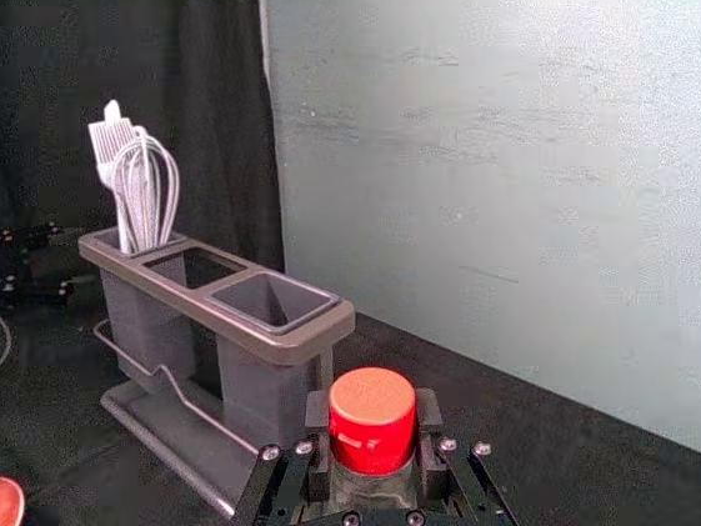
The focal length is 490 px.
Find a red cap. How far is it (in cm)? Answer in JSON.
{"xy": [371, 419], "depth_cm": 13.4}
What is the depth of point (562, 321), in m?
0.743
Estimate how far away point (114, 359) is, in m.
0.503
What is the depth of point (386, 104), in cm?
84.6
